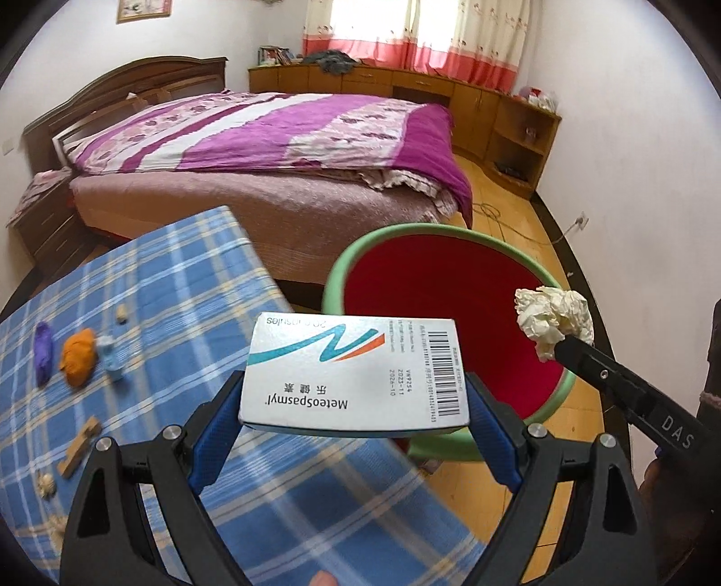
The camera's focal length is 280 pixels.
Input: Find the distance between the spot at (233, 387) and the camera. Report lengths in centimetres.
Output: 9.5 cm
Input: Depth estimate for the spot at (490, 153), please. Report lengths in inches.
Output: 82.8 in
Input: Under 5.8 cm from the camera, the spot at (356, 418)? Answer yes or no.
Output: no
